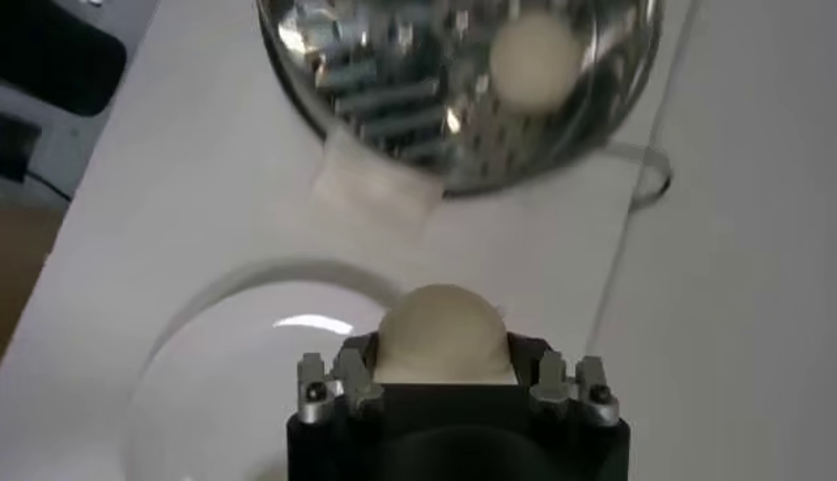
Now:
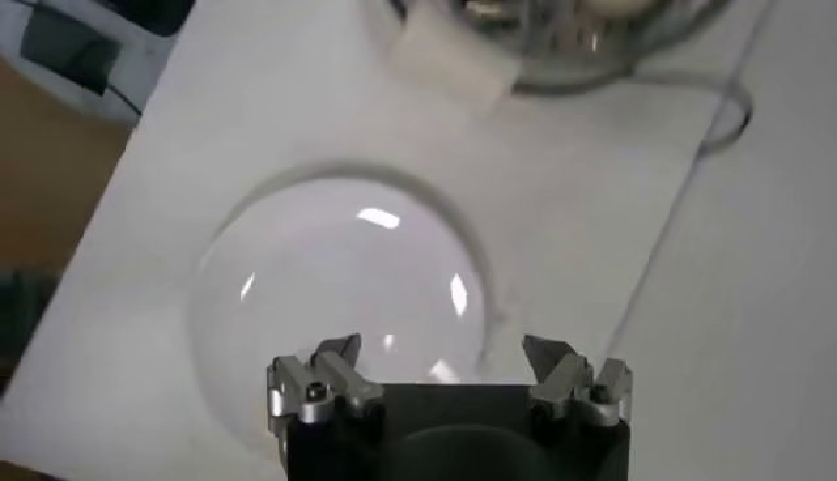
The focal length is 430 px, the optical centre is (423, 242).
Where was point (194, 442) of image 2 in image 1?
out of view
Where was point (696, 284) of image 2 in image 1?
hidden
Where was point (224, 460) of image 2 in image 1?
out of view
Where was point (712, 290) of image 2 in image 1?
hidden
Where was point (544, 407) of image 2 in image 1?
on the gripper
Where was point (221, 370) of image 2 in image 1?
out of view
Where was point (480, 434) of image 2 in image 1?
on the gripper
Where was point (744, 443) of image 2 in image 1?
out of view
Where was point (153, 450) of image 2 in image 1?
out of view
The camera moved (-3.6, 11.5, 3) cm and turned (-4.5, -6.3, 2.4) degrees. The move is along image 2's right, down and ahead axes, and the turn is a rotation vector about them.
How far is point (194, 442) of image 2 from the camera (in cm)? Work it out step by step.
Same point in image 1: out of view, so can't triangulate
Depth by eye ≈ 44.9 cm
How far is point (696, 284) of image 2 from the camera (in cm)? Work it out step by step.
Same point in image 1: hidden, so can't triangulate
Depth by eye ≈ 48.8 cm
